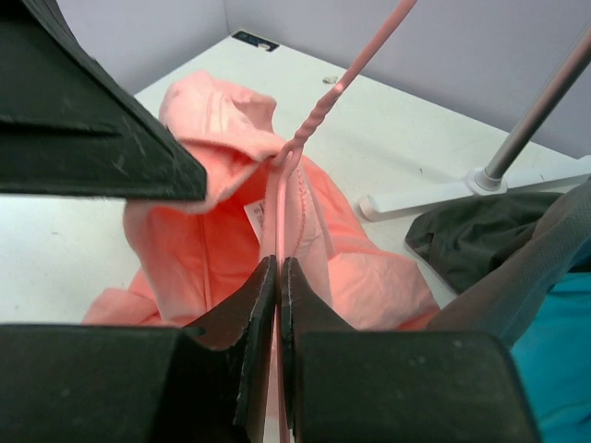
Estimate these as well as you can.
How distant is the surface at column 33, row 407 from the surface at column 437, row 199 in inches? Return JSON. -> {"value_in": 20.2}
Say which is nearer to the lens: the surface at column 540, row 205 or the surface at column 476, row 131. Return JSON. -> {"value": "surface at column 540, row 205"}
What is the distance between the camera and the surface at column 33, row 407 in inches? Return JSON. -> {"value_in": 1.2}
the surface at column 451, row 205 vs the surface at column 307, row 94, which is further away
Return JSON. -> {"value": "surface at column 307, row 94"}
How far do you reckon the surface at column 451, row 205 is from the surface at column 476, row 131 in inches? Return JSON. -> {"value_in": 7.7}
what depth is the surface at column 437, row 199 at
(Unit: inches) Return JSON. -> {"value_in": 19.4}
